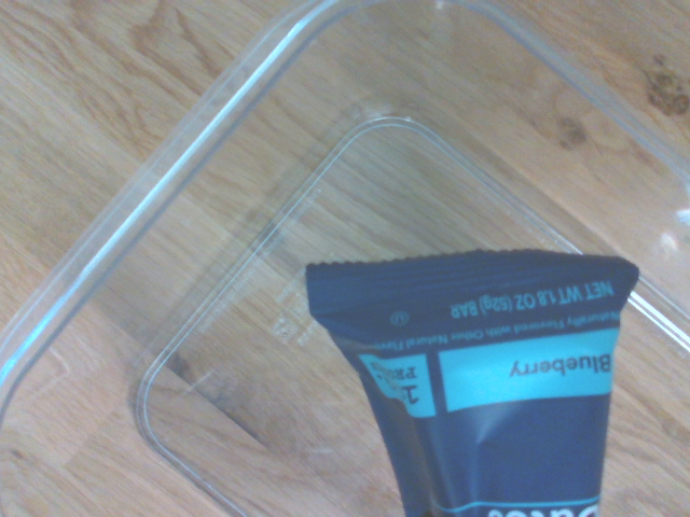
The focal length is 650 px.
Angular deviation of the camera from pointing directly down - 2 degrees
